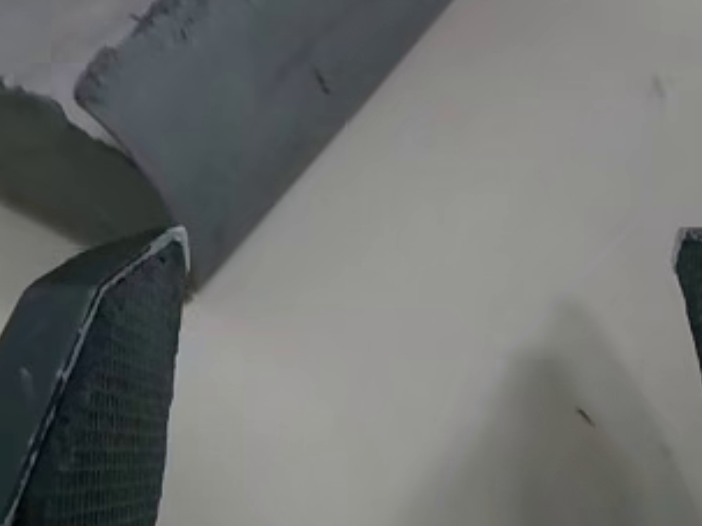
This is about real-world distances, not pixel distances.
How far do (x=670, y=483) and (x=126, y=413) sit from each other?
0.215ft

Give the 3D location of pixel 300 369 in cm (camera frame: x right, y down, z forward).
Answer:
(-0.7, 1.4, 12.5)

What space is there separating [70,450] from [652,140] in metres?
0.107

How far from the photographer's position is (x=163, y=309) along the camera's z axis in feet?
0.314

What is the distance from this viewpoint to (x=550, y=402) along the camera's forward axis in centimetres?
11.8

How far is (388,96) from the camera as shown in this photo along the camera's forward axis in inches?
6.27

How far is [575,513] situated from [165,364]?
0.168 ft

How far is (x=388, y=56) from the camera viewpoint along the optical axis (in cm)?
15.3

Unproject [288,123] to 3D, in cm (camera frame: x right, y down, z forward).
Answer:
(-0.9, -2.1, 13.6)

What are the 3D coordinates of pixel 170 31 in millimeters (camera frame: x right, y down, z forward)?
(-25, -32, 122)

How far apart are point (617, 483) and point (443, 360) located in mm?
27

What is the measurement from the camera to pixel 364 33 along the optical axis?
0.146 meters

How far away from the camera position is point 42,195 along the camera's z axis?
0.472ft

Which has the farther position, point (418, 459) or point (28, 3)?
point (28, 3)

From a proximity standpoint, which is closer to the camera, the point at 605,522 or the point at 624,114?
the point at 605,522

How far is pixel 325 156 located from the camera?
0.151 meters

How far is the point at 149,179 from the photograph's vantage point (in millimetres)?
118

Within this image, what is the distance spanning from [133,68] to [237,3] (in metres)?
0.020

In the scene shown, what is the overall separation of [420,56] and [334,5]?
29 millimetres

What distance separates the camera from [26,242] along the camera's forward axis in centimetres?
14.6
